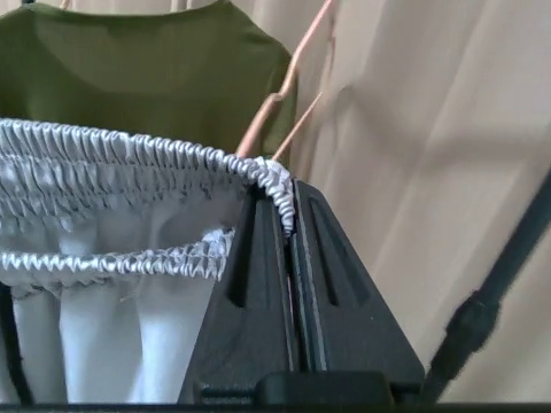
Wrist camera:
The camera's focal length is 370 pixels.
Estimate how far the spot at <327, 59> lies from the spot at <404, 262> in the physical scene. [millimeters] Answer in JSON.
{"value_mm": 343}
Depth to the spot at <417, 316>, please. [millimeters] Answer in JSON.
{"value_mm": 645}
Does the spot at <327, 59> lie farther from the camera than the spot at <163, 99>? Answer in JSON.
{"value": true}
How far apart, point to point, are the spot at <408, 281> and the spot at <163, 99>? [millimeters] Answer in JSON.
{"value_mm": 476}
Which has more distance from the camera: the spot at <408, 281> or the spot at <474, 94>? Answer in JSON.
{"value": "spot at <408, 281>"}
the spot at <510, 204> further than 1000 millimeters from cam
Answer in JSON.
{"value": false}
